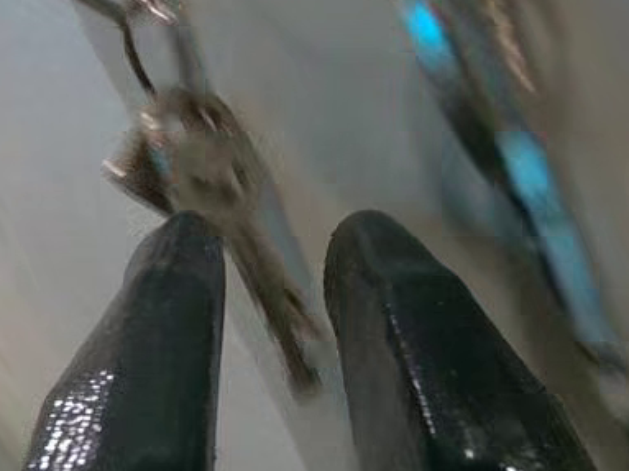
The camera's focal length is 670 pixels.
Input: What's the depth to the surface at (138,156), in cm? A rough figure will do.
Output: 12
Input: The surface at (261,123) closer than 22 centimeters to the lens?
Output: Yes.
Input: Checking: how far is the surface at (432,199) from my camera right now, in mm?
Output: 95
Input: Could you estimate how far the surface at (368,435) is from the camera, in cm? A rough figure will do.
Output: 8
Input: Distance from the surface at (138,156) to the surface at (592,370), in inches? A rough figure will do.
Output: 3
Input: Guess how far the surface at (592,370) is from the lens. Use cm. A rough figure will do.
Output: 9
